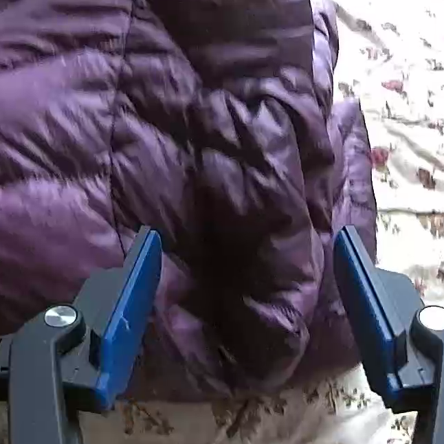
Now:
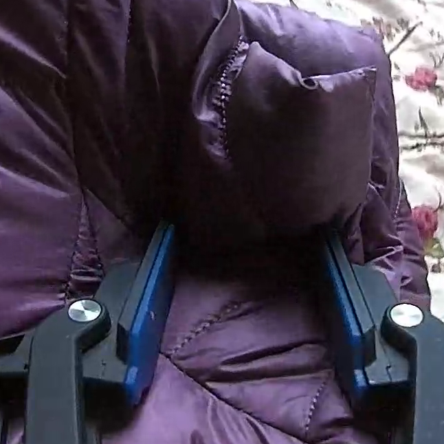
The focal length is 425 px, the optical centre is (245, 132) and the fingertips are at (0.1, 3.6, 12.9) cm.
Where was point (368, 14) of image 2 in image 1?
[362, 43]
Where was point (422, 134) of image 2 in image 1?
[385, 113]
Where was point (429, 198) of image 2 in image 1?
[382, 144]
